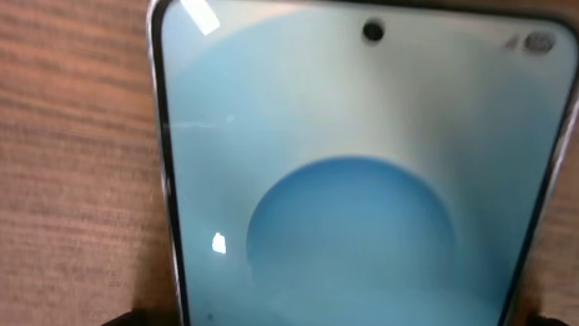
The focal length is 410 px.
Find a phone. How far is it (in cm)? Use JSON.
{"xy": [366, 111], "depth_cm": 7.5}
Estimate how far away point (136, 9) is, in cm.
6.8
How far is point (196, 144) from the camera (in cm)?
7.7
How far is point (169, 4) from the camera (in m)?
0.067
